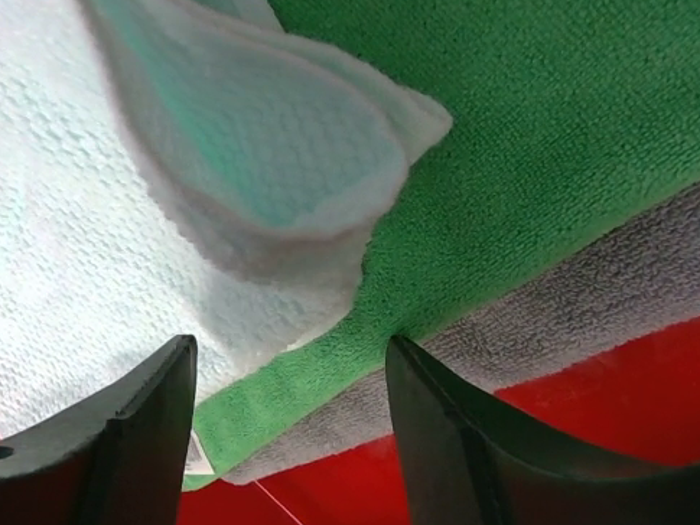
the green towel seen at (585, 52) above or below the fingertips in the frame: above
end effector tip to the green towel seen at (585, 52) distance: 9.4 cm
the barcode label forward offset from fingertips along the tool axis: 1.1 cm
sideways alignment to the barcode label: 4.1 cm to the left
